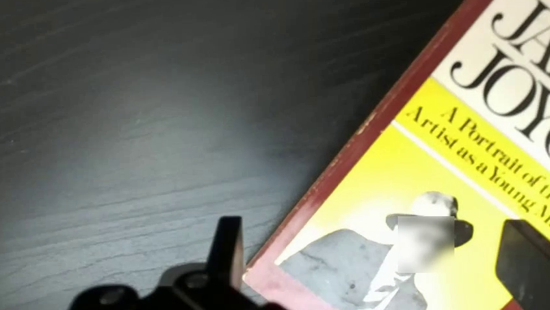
I want to know how far the black table at <54, 112> is from the camera. 22.5 centimetres
Which is the far one, the surface at <13, 274> or the surface at <546, 188>? the surface at <13, 274>
Find the depth of the book at <477, 164>. 19.4 centimetres
How far are the black table at <54, 112> and the book at <477, 164> from each other? 18.9 centimetres
Report the point-to-point distance between the surface at <13, 274> and the surface at <503, 158>. 24.1 centimetres
which one closer to camera, the surface at <159, 239> or the surface at <482, 132>? the surface at <482, 132>
is the surface at <106, 217> behind the surface at <503, 158> depth-wise yes
What distance separates the surface at <482, 178> from the camera? 19.5 centimetres
